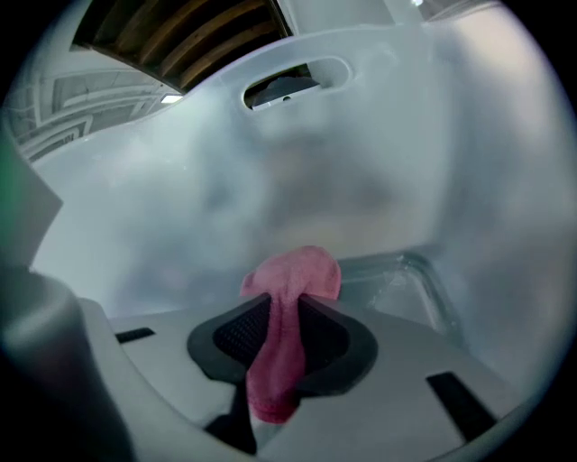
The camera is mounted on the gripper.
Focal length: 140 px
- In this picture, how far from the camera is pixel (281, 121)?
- 69.2 cm
